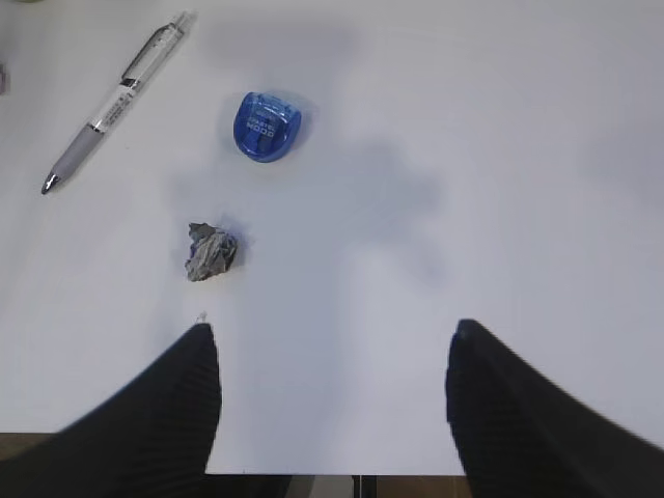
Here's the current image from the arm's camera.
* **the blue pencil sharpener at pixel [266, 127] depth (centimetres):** 30.7
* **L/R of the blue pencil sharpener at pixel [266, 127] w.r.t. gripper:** left
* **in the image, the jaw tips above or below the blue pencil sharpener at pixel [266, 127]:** below
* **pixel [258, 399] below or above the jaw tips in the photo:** below
